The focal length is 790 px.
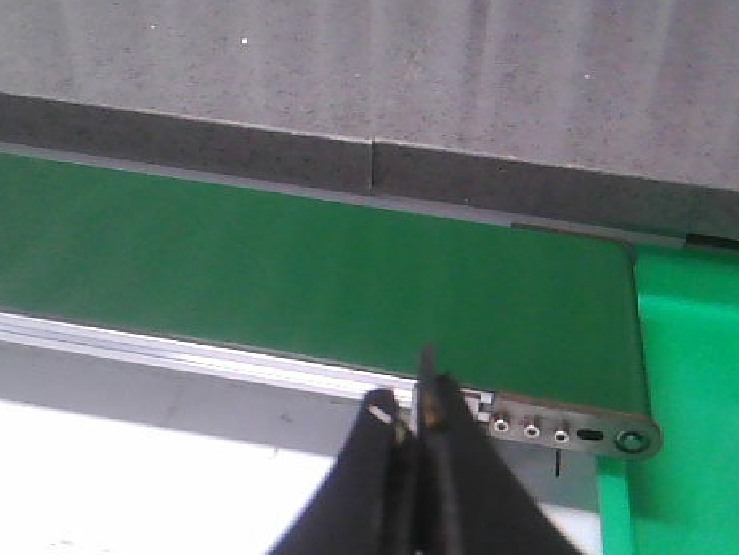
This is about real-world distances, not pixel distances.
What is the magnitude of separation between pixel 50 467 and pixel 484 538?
1.344 feet

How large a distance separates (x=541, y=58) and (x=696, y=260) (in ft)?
0.79

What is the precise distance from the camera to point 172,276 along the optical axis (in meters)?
0.45

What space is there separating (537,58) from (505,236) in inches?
10.20

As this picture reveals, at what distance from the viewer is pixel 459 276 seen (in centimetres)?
46.3

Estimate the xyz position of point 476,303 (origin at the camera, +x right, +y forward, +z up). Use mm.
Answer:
(61, 444, -15)

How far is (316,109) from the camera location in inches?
22.87

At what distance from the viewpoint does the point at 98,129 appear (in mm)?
584

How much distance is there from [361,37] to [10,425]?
17.18 inches

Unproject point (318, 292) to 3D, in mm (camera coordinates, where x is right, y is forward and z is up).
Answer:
(-29, 447, -8)

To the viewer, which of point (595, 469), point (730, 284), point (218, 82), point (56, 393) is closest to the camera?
point (595, 469)

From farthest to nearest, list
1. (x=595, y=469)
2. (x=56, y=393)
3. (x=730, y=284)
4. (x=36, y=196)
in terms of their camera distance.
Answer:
(x=730, y=284) > (x=36, y=196) > (x=56, y=393) > (x=595, y=469)

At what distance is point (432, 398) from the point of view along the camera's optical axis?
4.24 inches

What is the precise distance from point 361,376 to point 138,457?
13.6 centimetres

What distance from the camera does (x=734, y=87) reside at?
648 millimetres

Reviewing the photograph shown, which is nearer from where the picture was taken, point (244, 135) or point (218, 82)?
point (244, 135)

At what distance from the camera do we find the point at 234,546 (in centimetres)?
40.2

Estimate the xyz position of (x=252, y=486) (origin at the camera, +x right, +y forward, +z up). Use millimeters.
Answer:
(-62, 430, -110)

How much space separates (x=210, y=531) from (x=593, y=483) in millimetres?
203

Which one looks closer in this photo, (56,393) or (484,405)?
(484,405)

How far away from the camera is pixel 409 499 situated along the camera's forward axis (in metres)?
0.09

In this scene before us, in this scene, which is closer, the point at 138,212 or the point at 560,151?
the point at 138,212

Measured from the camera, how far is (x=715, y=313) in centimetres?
55.1
